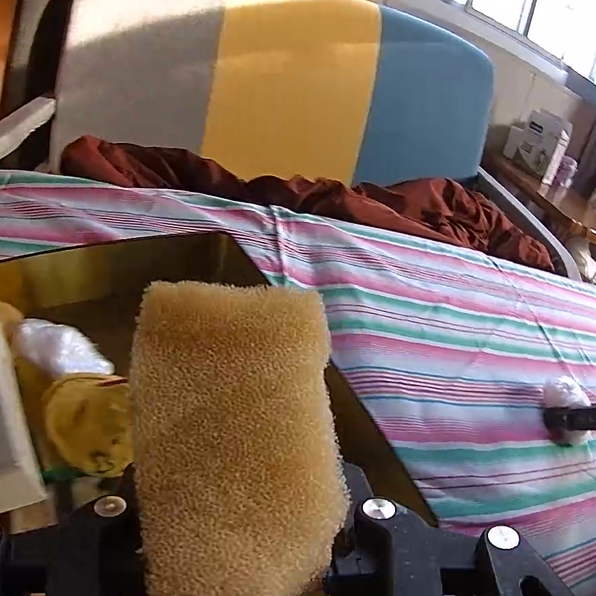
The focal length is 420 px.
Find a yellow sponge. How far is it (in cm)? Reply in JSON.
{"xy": [242, 491], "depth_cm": 7.4}
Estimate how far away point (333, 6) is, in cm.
79.8
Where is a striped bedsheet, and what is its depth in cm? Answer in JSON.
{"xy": [447, 340], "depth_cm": 38.3}
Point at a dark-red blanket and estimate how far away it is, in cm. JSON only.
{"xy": [439, 210], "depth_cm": 66.3}
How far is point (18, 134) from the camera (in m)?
0.711
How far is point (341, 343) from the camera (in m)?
0.351
